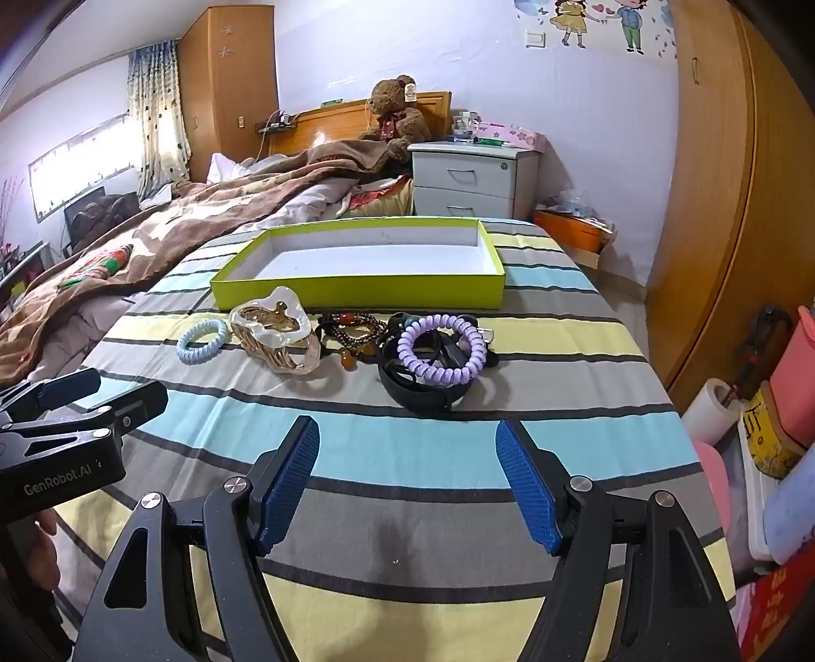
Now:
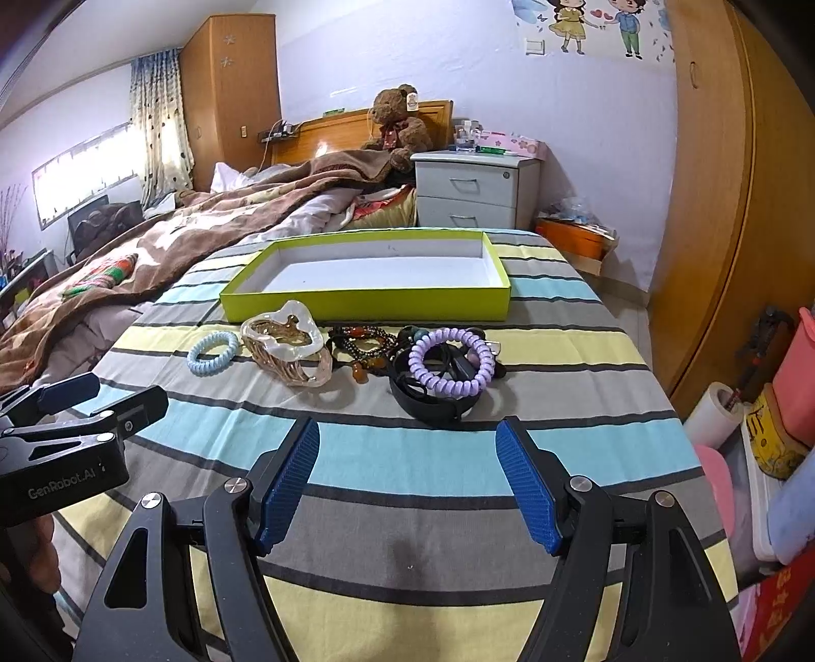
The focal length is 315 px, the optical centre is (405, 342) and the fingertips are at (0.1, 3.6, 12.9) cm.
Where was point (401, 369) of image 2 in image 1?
[390, 357]
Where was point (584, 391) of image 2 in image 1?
[580, 381]
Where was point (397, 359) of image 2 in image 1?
[387, 346]
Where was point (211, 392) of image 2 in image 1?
[199, 380]
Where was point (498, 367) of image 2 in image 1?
[490, 355]
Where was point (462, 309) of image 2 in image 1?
[454, 296]
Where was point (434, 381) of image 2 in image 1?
[423, 368]
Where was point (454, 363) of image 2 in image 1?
[444, 351]
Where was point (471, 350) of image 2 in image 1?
[463, 337]
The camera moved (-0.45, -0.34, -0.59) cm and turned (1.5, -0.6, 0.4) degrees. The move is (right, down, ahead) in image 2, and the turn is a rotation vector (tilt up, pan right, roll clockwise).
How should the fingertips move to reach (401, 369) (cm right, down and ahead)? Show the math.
Match in image 1: (390, 357)
Lens distortion: small
With the camera's turn undone = (390, 357) rotated by (-1.5, 0.6, -0.4) degrees = (393, 365)
Shift in x = 393 − 401 = -8 px, too small to triangulate
Estimated depth ≈ 21.4 cm
Right of the camera = (x − centre x) × depth ÷ focal length = (401 − 405) × 21.4 ÷ 315 = -0.3 cm
Down from the camera = (y − centre y) × depth ÷ focal length = (369 − 342) × 21.4 ÷ 315 = 1.8 cm
From the fingertips = (right, down, depth) − fingertips = (-0.3, 1.8, 21.4) − (0.1, 3.6, 12.9) = (-0.4, -1.8, 8.5) cm
If I closed now, would that point be between the fingertips? no
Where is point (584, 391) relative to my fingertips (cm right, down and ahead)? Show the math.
Match in image 1: (580, 381)
Lens distortion: too large to triangulate
Estimated depth ≈ 19.6 cm
Right of the camera ≈ 12.8 cm
Down from the camera ≈ 3.5 cm
From the fingertips = (right, down, depth) − fingertips = (12.8, 3.5, 19.6) − (0.1, 3.6, 12.9) = (12.7, -0.1, 6.7) cm
If I closed now, would that point be between the fingertips? no
